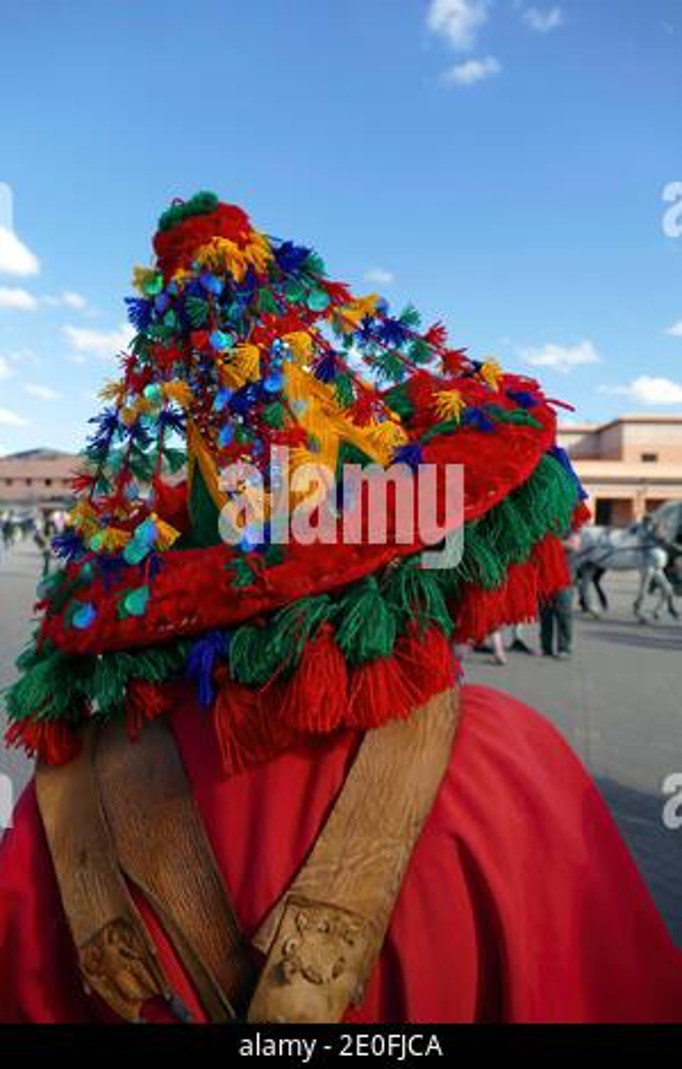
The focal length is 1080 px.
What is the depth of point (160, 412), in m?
1.142
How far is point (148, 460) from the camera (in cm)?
120.8
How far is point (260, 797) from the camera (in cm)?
96.6
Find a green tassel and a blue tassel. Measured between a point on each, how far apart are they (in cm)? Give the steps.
Green tassel: at (367, 624), depth ≈ 92.4 cm
Blue tassel: at (208, 663), depth ≈ 96.3 cm
Offset in the image plane ≈ 14.6 cm
Depth offset = 96.3 - 92.4 = 3.9 cm
Distance = √(offset in the image plane² + depth offset²) = √(14.6² + 3.9²) = 15.1 cm
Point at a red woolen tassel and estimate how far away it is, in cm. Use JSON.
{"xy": [317, 688], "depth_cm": 92.5}
